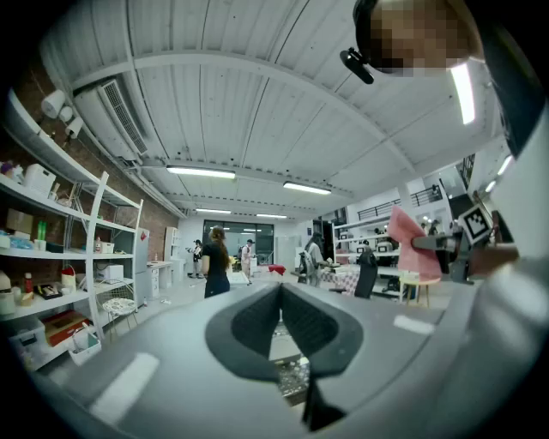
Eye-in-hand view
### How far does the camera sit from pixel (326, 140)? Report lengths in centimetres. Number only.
182.9

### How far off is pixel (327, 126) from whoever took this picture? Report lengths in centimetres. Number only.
156.6

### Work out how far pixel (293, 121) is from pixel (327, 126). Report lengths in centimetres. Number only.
49.7

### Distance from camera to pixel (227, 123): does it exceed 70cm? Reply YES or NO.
YES

